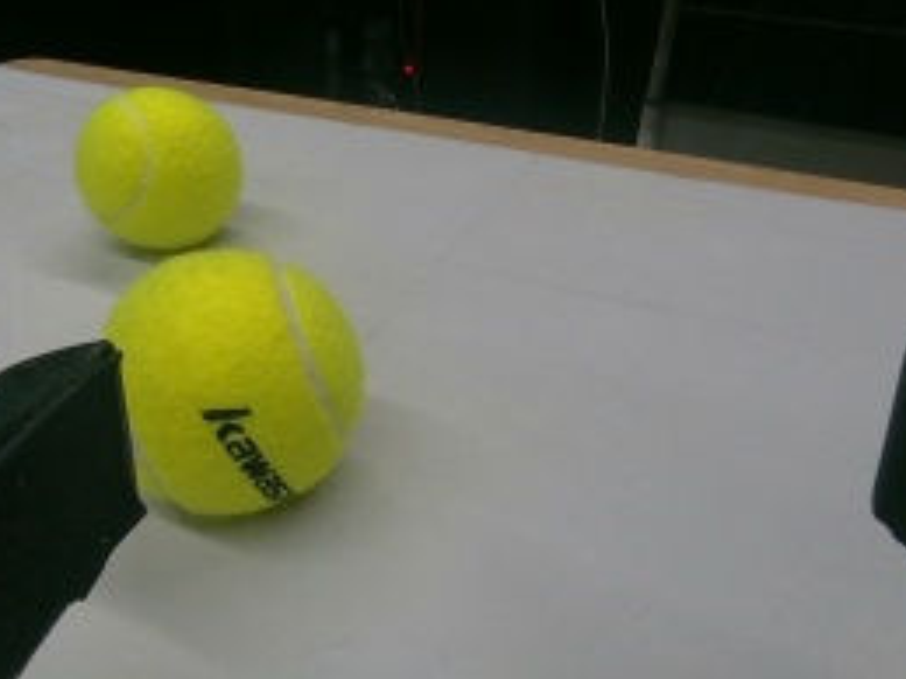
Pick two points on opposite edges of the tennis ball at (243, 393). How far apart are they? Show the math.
Actual size: about 6.2 cm
Endpoints: (213, 250), (268, 506)
Size in the image = sqrt((268 - 213)^2 + (506 - 250)^2) = 262 px
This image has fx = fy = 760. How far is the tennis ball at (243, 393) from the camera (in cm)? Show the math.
Distance from the camera = focal length * actual size / size in the image = 760 * 6.2 / 262 = 18.0 cm
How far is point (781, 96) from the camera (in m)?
1.445
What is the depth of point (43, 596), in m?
0.072
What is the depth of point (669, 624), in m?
0.176
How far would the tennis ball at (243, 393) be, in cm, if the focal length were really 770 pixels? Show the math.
Distance from the camera = focal length * actual size / size in the image = 770 * 6.2 / 262 = 18.2 cm
